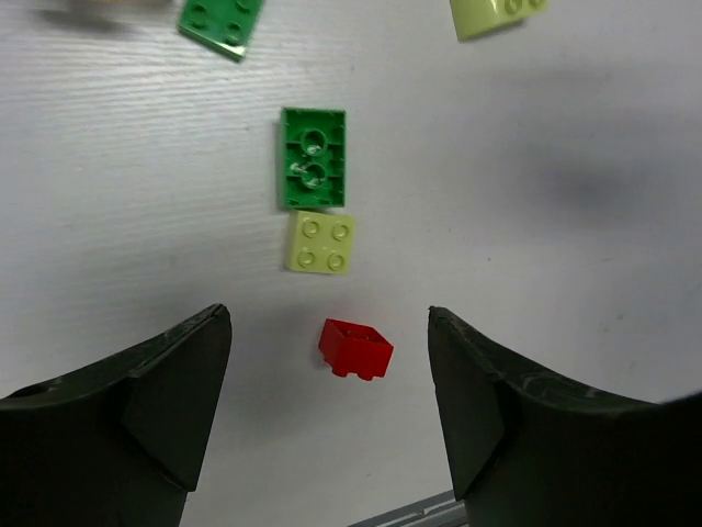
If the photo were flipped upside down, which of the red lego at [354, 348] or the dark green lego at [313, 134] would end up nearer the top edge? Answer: the red lego
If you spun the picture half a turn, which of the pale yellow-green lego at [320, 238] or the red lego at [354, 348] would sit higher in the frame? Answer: the red lego
